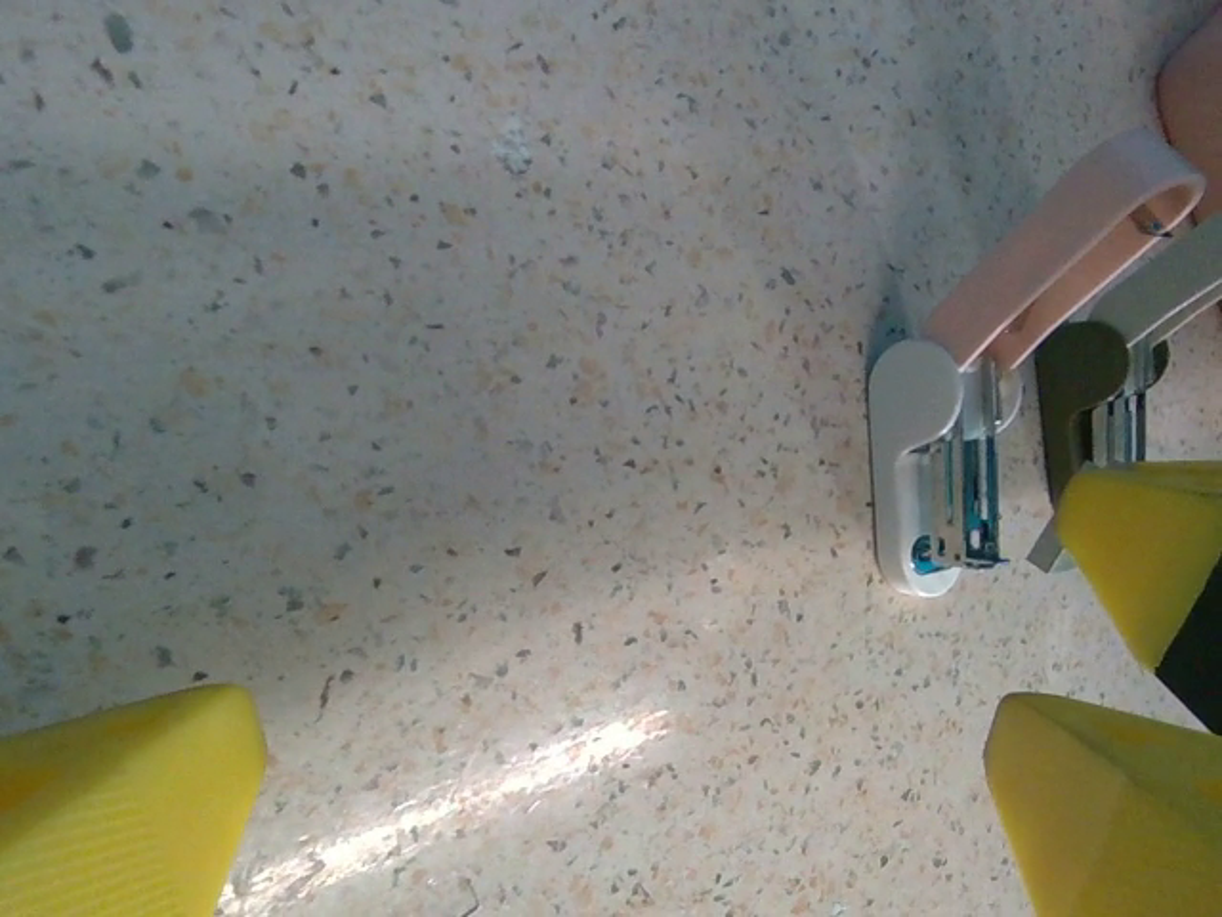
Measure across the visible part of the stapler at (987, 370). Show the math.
Actual size ≈ 10.6 cm
Endpoints: (882, 567), (1113, 138)
Apparent size = √((1113 - 882)² + (567 - 138)²) = 487 px
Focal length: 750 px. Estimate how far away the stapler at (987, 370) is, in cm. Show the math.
Distance from the camera = focal length · actual size / apparent size = 750 · 10.6 / 487 = 16.3 cm
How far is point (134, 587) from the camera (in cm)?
11.0
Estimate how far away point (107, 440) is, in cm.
10.9
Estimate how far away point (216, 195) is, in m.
0.116
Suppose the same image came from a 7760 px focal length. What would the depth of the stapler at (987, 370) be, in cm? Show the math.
Distance from the camera = focal length · actual size / apparent size = 7760 · 10.6 / 487 = 168.9 cm
